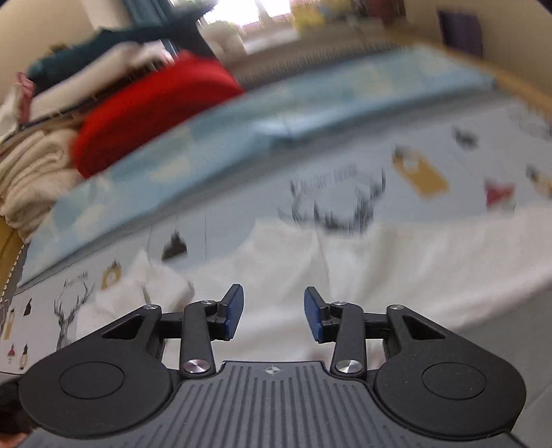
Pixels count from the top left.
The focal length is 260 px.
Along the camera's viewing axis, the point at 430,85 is 54.3 centimetres out.
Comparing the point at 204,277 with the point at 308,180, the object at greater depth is the point at 308,180.
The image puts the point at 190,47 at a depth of 68.4 centimetres.
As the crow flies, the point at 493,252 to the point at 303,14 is 124.8 centimetres.
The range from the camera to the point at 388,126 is 49.1 centimetres.
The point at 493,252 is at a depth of 24.8 centimetres.
